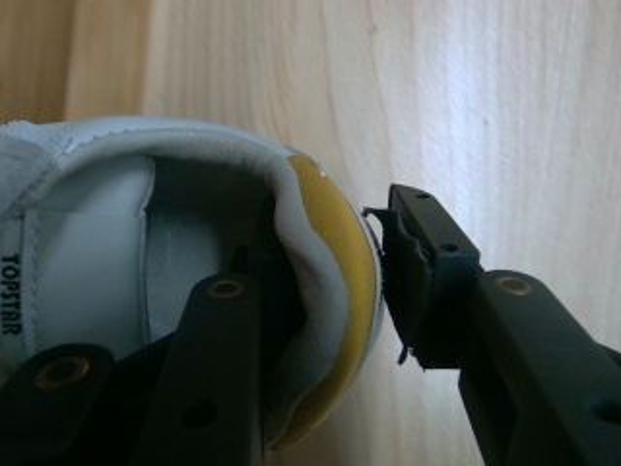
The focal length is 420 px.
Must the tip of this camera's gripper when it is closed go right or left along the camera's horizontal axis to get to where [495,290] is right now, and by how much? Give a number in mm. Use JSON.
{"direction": "right", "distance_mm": 21}

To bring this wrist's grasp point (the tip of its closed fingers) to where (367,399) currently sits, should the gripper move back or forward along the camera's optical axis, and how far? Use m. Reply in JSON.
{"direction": "forward", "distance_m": 0.029}

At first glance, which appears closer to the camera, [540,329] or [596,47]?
[540,329]

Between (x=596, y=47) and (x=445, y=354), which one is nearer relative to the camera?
(x=445, y=354)

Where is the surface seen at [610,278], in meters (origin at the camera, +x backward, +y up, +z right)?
(-0.141, -0.016, 0.103)

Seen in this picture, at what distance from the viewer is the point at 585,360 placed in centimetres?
5.8

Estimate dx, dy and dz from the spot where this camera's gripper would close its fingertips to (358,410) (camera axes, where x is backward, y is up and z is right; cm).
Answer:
(-2.9, -5.7, 0.4)

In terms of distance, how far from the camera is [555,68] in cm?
14.1

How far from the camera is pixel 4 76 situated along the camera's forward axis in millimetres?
139

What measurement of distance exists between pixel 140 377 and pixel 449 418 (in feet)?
0.36

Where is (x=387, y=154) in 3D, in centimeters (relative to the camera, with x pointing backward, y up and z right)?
(-14.1, 2.6, 2.6)

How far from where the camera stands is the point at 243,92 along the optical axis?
0.14 metres

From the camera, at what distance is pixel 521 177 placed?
0.14m

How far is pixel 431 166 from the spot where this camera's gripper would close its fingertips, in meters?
0.05

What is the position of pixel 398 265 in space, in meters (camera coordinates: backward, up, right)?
(-0.094, -0.007, 0.020)

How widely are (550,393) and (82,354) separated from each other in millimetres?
66

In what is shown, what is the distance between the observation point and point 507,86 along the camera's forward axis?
0.14m

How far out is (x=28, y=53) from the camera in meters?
0.14

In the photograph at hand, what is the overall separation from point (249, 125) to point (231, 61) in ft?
0.07

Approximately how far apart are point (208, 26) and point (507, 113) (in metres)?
0.10

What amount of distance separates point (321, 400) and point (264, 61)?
109 millimetres

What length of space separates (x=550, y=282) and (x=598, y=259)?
0.02 metres

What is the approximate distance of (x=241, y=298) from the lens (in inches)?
2.93

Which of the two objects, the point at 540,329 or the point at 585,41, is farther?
the point at 585,41

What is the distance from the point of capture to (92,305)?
0.298ft
